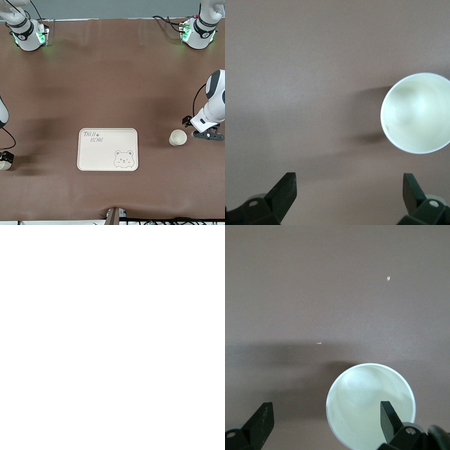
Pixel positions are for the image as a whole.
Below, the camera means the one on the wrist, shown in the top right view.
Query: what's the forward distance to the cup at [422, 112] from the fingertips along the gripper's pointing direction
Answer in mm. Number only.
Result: 89
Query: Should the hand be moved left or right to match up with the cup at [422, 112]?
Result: right
